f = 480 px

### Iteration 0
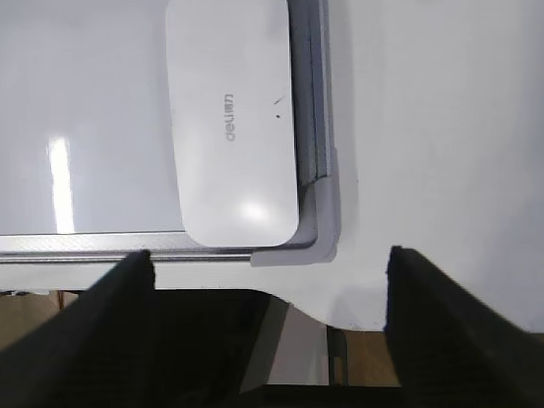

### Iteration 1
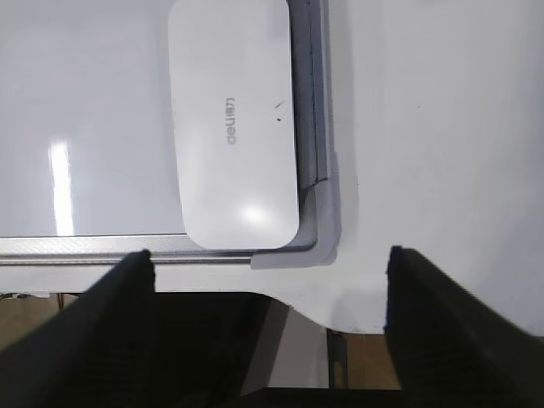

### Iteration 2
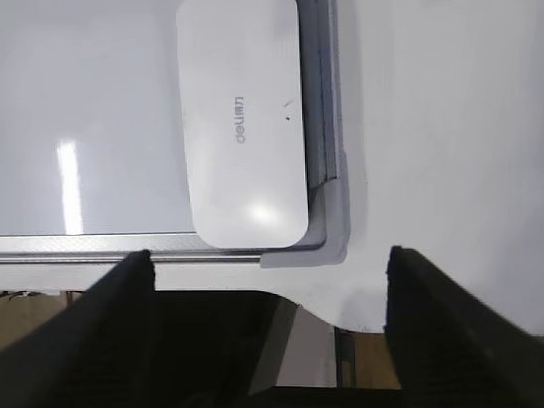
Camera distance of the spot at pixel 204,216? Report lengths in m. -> About 0.250 m.
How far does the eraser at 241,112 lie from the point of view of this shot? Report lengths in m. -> The camera is 0.234 m from the eraser at 241,112.
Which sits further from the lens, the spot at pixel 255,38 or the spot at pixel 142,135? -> That's the spot at pixel 142,135.
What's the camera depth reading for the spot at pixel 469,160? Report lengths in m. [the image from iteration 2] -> Estimated at 0.260 m.
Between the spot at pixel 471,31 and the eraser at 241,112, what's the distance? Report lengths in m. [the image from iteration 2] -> Roughly 0.127 m in a straight line.
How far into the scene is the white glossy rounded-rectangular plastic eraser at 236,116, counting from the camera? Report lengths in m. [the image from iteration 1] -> The camera is 0.234 m from the white glossy rounded-rectangular plastic eraser at 236,116.
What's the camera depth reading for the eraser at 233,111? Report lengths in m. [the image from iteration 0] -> Depth: 0.232 m.
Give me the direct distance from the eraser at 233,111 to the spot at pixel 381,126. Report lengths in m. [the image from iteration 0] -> About 0.085 m.
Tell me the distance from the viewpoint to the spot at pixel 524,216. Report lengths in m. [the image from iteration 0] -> It's about 0.261 m away.
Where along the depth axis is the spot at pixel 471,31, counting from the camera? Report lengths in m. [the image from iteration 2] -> 0.248 m from the camera.
